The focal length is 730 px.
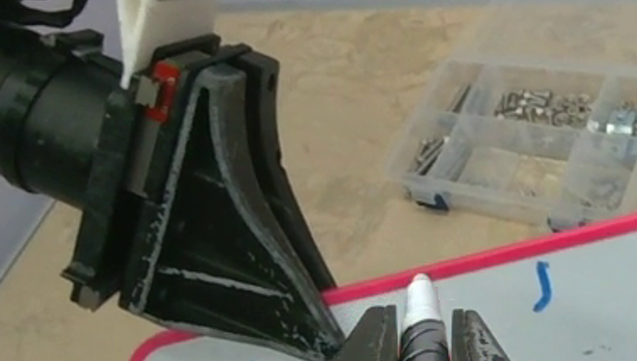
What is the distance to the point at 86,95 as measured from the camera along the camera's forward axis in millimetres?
273

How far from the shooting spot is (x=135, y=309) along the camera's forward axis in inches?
11.12

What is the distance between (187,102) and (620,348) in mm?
176

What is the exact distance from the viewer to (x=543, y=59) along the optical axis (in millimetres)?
604

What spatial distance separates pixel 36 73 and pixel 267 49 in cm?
55.9

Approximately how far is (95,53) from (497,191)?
333mm

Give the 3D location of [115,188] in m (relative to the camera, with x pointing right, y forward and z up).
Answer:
(-0.067, 0.261, -0.003)

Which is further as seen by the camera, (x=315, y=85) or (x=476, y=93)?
(x=315, y=85)

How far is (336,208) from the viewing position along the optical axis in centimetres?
63.1

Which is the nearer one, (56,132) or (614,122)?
(56,132)

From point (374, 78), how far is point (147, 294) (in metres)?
0.470

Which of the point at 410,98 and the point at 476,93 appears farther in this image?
the point at 410,98

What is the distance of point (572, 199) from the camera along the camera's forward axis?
0.497m

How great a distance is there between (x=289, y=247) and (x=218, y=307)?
38mm

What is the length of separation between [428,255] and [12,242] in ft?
1.674

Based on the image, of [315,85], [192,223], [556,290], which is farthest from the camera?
[315,85]

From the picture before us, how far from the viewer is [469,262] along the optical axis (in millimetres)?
268

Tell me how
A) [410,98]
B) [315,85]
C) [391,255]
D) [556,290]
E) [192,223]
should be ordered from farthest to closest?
[315,85]
[410,98]
[391,255]
[192,223]
[556,290]

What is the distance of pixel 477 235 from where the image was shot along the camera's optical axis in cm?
54.8

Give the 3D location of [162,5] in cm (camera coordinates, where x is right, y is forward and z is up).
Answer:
(-4.8, 24.6, 5.6)

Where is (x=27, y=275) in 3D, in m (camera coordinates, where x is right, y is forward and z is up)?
(-0.280, 0.767, -0.094)

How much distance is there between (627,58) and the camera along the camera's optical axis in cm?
57.9

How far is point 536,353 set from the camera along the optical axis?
26.3 centimetres
